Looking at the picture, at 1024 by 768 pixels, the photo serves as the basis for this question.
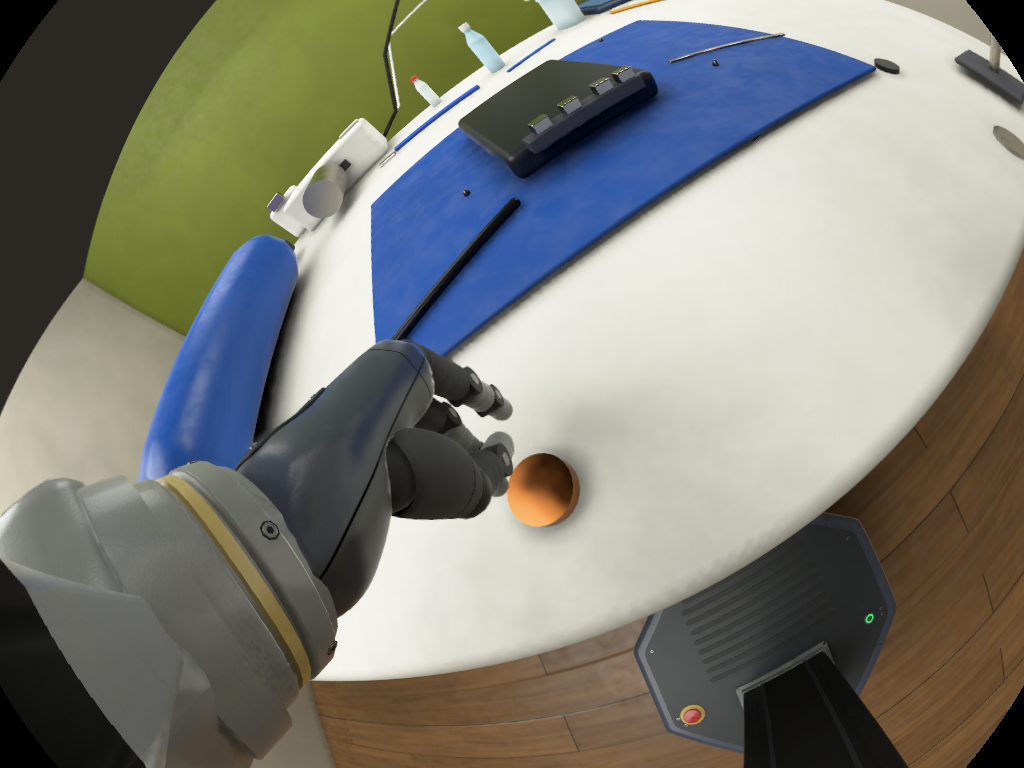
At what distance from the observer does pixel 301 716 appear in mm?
1043

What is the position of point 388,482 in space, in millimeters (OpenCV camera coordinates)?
(-32, 25, 86)

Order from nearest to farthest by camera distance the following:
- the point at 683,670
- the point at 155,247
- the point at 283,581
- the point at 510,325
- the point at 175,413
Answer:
the point at 283,581
the point at 510,325
the point at 175,413
the point at 683,670
the point at 155,247

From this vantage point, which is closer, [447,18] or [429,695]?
[429,695]

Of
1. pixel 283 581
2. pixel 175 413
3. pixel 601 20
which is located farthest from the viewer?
pixel 601 20

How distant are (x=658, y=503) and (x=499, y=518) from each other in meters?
0.110

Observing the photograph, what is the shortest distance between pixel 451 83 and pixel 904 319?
1989mm

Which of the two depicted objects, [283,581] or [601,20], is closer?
[283,581]

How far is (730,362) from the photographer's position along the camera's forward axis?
192 mm

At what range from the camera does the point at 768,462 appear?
0.522ft

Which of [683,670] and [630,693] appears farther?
[630,693]

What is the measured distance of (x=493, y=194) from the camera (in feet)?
1.296

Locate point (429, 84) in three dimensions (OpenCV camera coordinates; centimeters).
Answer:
(-41.1, -149.1, 131.3)

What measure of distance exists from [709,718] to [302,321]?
3.686 feet

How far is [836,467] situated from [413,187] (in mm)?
690

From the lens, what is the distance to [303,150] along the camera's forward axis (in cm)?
133.9

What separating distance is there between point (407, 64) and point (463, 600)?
2014 mm

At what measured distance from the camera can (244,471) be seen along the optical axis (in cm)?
6.7

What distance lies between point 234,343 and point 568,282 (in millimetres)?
573

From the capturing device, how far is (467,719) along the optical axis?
814 mm

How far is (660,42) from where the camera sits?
0.372 m

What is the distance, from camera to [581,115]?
0.301 m

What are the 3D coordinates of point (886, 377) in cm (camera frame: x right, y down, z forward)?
(21.9, -0.4, 12.7)
